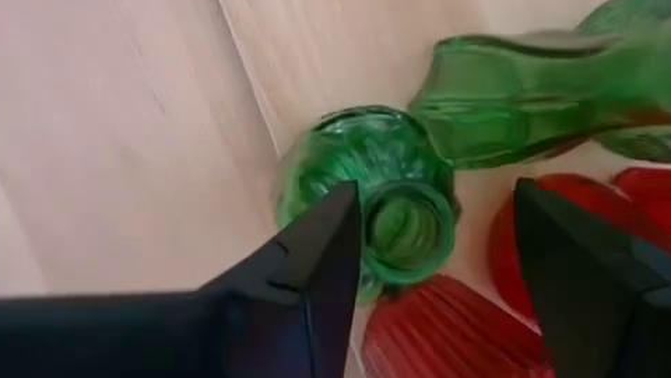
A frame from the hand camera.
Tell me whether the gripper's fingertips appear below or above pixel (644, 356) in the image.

above

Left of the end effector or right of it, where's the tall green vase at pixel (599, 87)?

right

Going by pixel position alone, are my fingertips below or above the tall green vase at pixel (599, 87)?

below

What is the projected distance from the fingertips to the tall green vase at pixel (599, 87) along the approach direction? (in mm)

36

